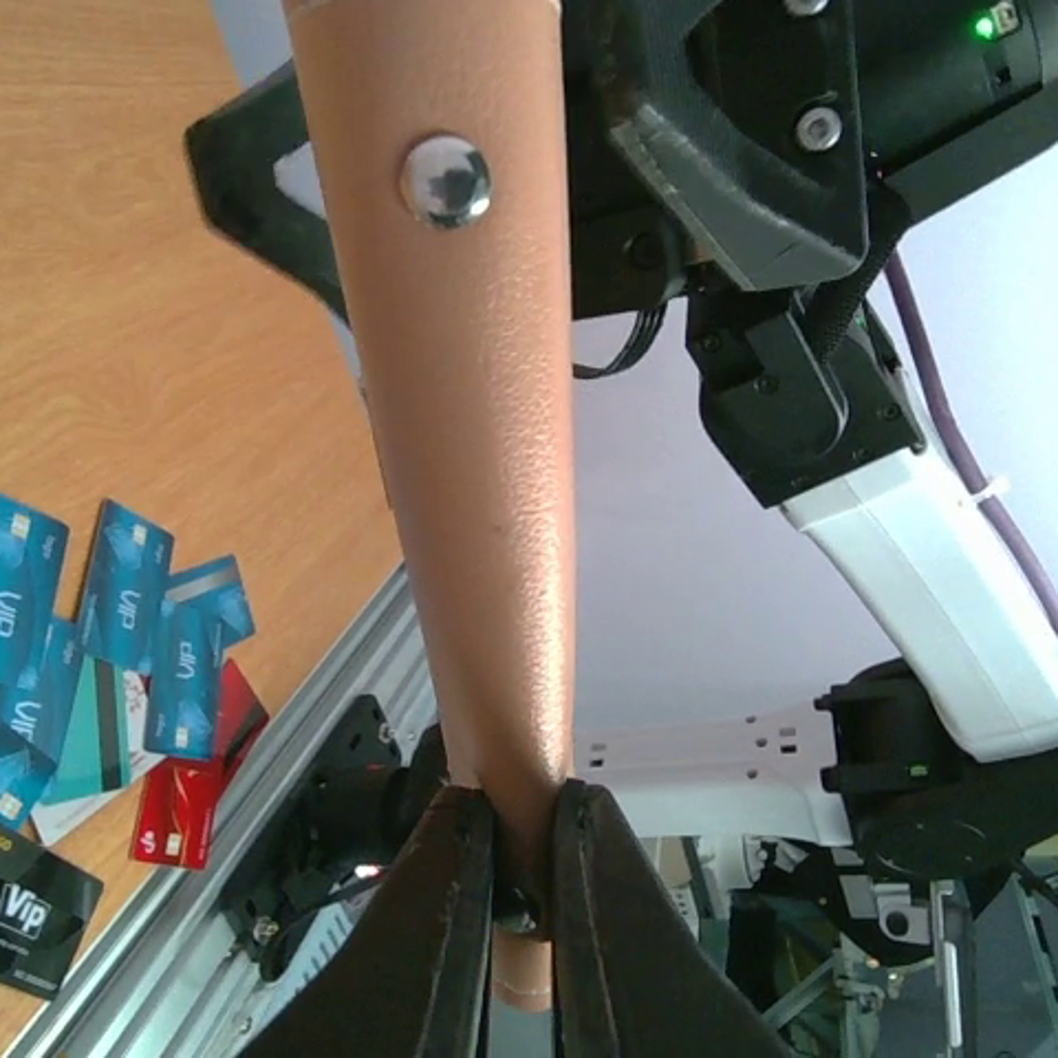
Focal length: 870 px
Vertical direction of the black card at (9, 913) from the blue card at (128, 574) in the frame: down
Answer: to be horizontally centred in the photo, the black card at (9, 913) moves right.
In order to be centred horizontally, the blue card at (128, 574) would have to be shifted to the right.
